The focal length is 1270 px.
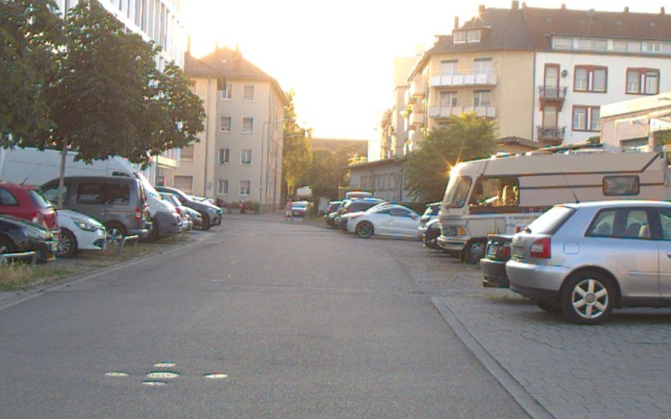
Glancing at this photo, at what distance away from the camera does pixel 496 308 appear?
16442 millimetres

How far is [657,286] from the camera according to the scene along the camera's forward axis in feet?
50.6

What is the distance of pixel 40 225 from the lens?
22.8 metres

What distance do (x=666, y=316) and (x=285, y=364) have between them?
253 inches

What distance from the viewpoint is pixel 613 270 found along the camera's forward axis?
51.3ft

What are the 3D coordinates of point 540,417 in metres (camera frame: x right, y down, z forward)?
(1.42, 1.37, 8.94)

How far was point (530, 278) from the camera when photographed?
15.7m

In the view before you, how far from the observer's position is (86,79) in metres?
29.1

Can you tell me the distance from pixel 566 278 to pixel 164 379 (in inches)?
265

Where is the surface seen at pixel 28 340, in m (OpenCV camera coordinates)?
(-3.13, 1.27, 12.88)

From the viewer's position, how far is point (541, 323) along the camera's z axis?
1487 centimetres

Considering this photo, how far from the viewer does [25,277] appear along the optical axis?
65.1 feet

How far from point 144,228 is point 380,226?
2004 cm

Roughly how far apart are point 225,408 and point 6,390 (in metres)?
1.77

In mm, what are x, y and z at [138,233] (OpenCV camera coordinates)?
(-5072, 585, 32613)

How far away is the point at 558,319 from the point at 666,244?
1.59 m

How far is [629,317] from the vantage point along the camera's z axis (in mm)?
15787
